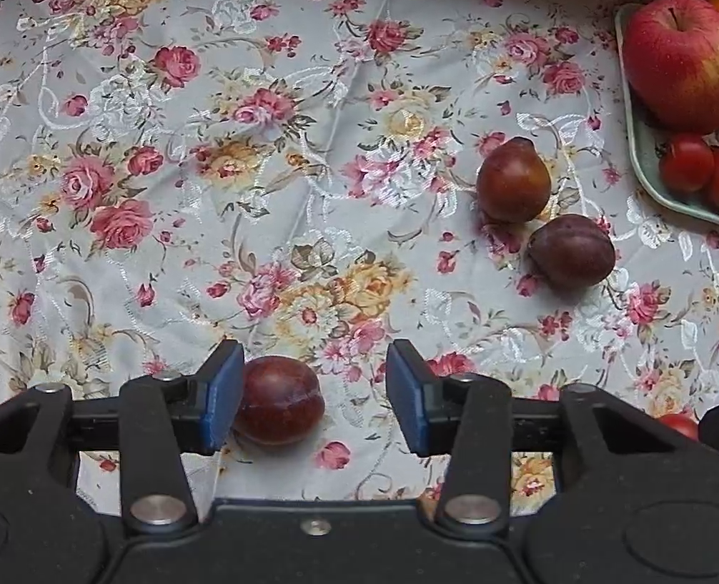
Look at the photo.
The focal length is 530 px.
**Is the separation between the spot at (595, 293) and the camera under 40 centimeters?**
Yes.

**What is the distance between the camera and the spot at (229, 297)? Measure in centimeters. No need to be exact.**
23 centimeters.

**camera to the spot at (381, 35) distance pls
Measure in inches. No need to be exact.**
10 inches.

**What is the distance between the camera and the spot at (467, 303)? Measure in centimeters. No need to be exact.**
24 centimeters.

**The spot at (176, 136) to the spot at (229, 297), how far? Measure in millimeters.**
82 millimeters.

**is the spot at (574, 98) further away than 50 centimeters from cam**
No.

